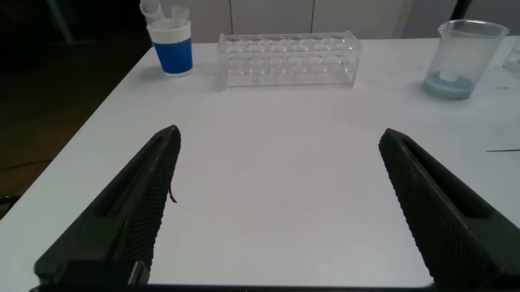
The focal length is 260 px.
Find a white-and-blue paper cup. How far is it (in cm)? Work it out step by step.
Location: (171, 39)
Edge pixels: (168, 19), (171, 76)
Size in the image = √((171 − 168)² + (76 − 19)²) = 57 px
Real size ≈ 10.1 cm
Distance = focal length × real size ÷ size in the image = 260 × 10.1 ÷ 57 = 46.1 cm
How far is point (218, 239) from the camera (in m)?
0.25
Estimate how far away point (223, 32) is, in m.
1.33
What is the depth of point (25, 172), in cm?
142.1
